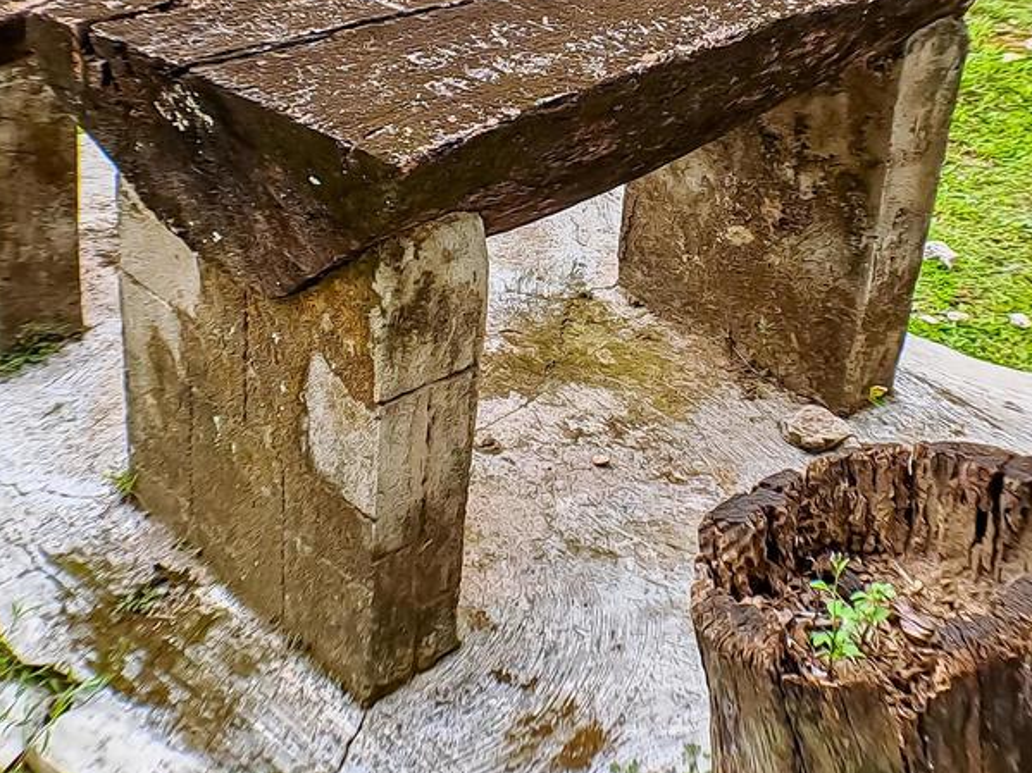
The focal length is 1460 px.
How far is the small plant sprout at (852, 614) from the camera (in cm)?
162.7
